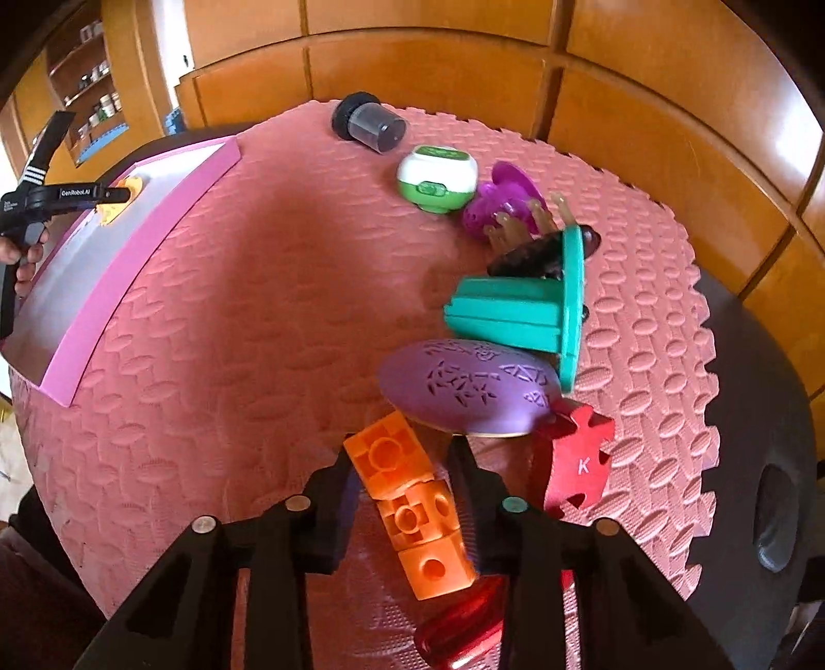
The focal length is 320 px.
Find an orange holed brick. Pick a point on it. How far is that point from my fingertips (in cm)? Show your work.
Where the fingertips would meet: pixel (408, 447), depth: about 12.9 cm
Orange holed brick: pixel (388, 454), depth: about 9.5 cm
Ahead = object depth - fingertip depth = 9.5 - 12.9 = -3.4 cm
Right of the fingertips: about -0.7 cm
Down from the fingertips: about -0.7 cm
Distance = sqrt(ahead^2 + right^2 + down^2) = sqrt((-3.4)^2 + (-0.7)^2 + (-0.7)^2) = 3.5 cm
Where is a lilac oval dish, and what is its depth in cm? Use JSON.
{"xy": [465, 387], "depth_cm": 11.1}
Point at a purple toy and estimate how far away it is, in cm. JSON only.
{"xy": [508, 194], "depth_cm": 16.4}
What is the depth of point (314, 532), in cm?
6.9
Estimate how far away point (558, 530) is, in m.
0.063
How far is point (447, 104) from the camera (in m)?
0.326
